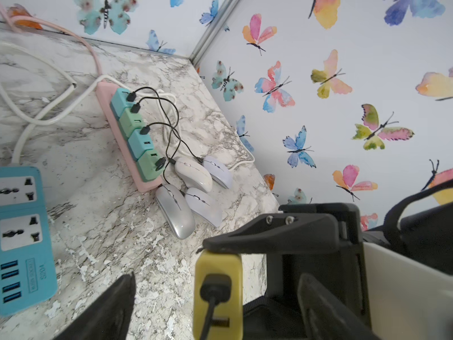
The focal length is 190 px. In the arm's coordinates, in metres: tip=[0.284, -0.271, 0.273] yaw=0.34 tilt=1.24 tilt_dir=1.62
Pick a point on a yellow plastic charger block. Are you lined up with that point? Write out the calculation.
Yellow plastic charger block: at (217, 302)
Spot straight below the gripper: (213, 281)
Gap right in the picture: about 0.002 m
Gap up in the picture: about -0.008 m
Picture right, in the arm's axes = (cos(yaw), sin(yaw)) = (cos(0.34), sin(0.34)) = (0.943, 0.333)
Picture up, in the arm's axes = (-sin(yaw), cos(yaw)) = (-0.333, 0.943)
Move = gap right * picture right + gap up * picture up = 0.002 * (0.943, 0.333) + (-0.008) * (-0.333, 0.943) = (0.005, -0.007) m
Target = tip + move = (0.284, -0.271) + (0.005, -0.007) = (0.289, -0.278) m
Distance to move = sqrt(0.005^2 + (-0.007)^2) = 0.009 m
Lined up (within 0.02 m)? 0.009 < 0.02, so yes
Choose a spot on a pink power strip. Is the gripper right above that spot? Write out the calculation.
Pink power strip: at (145, 185)
Spot straight below the gripper: (213, 281)
Gap right in the picture: about 0.022 m (measured in the arm's xy plane; from this camera angle, the point appears left of the landing spot)
Gap up in the picture: about 0.185 m
Picture right, in the arm's axes = (cos(yaw), sin(yaw)) = (cos(0.34), sin(0.34)) = (0.943, 0.333)
Picture up, in the arm's axes = (-sin(yaw), cos(yaw)) = (-0.333, 0.943)
Move = gap right * picture right + gap up * picture up = 0.022 * (0.943, 0.333) + 0.185 * (-0.333, 0.943) = (-0.041, 0.182) m
Target = tip + move = (0.284, -0.271) + (-0.041, 0.182) = (0.243, -0.089) m
Distance to move = sqrt((-0.041)^2 + 0.182^2) = 0.187 m
Lined up (within 0.02 m)? 0.187 >= 0.02, so no
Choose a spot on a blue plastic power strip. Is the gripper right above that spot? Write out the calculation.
Blue plastic power strip: at (21, 235)
Spot straight below the gripper: (213, 281)
Gap right in the picture: about -0.103 m
Gap up in the picture: about 0.065 m
Picture right, in the arm's axes = (cos(yaw), sin(yaw)) = (cos(0.34), sin(0.34)) = (0.943, 0.333)
Picture up, in the arm's axes = (-sin(yaw), cos(yaw)) = (-0.333, 0.943)
Move = gap right * picture right + gap up * picture up = -0.103 * (0.943, 0.333) + 0.065 * (-0.333, 0.943) = (-0.119, 0.027) m
Target = tip + move = (0.284, -0.271) + (-0.119, 0.027) = (0.165, -0.244) m
Distance to move = sqrt((-0.119)^2 + 0.027^2) = 0.122 m
Lined up (within 0.02 m)? 0.122 >= 0.02, so no
